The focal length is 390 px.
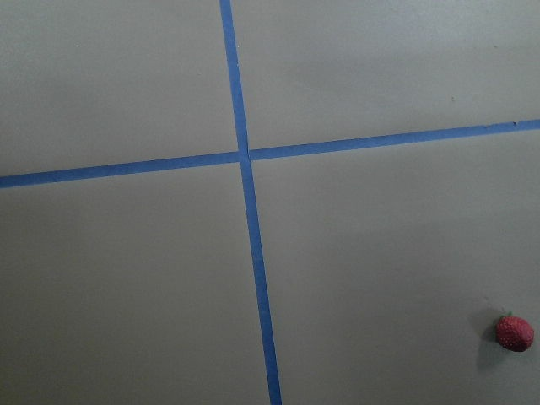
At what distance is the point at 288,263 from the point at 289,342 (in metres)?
0.068

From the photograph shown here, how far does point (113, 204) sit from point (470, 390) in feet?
1.175

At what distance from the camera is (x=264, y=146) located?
1.154 ft

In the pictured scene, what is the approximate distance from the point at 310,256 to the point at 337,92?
15.2 centimetres

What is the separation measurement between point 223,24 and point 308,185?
16.6cm

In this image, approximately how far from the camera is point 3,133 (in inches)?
13.05

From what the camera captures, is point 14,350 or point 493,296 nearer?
point 14,350

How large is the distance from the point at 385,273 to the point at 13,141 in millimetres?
342

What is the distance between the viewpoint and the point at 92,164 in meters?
0.337

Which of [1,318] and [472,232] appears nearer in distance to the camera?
[1,318]

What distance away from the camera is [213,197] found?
0.344 metres

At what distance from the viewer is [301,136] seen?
0.356 meters

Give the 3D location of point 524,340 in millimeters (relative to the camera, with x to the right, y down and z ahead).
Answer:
(218, 116, 334)

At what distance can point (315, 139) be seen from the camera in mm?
357

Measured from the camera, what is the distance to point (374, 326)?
13.77 inches

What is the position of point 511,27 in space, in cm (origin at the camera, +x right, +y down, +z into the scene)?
(23.8, -17.5, 38.4)

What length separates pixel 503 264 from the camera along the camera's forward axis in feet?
1.201

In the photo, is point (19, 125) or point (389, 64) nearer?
point (19, 125)

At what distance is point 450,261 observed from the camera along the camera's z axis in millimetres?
361

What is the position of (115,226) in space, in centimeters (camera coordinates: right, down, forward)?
(-13.2, 1.9, 33.5)

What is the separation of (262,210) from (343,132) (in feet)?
0.341
